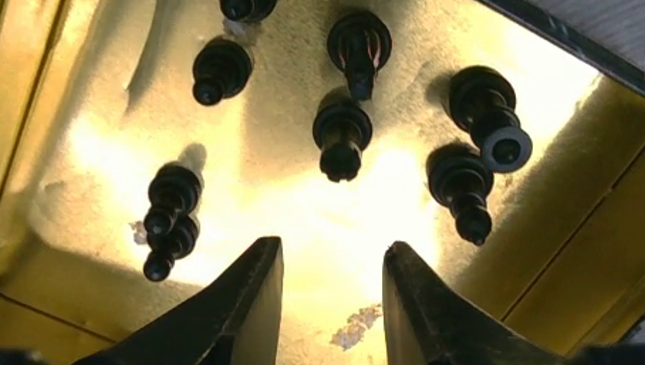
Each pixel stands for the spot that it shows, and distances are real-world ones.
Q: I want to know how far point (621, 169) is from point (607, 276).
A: Best guess: 3.4 cm.
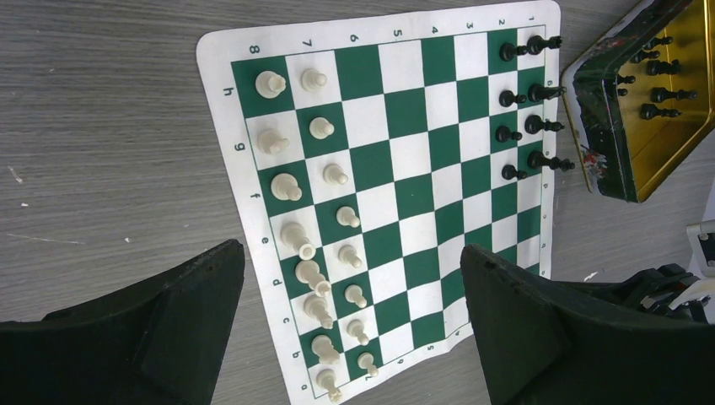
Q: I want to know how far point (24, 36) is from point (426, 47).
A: Best guess: 25.7 cm.
